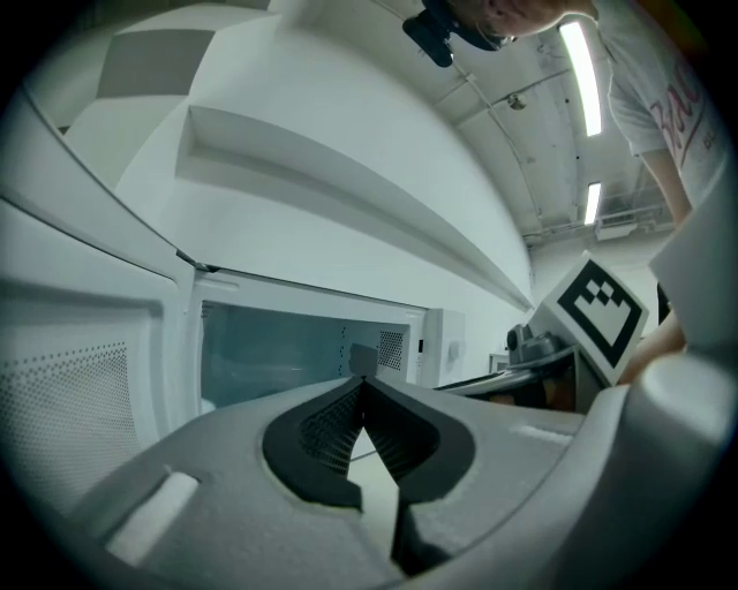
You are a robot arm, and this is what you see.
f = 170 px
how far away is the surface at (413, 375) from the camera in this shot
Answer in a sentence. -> The surface at (413, 375) has a depth from the camera of 27.7 centimetres.
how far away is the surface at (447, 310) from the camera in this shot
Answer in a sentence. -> The surface at (447, 310) has a depth from the camera of 29.2 centimetres.
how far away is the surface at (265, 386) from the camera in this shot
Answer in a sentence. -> The surface at (265, 386) has a depth from the camera of 35.6 centimetres.
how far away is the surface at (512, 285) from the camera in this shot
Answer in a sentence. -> The surface at (512, 285) has a depth from the camera of 166.5 centimetres.
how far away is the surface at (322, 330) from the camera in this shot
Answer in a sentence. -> The surface at (322, 330) has a depth from the camera of 46.3 centimetres.
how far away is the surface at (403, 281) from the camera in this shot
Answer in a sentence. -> The surface at (403, 281) has a depth from the camera of 76.7 centimetres.
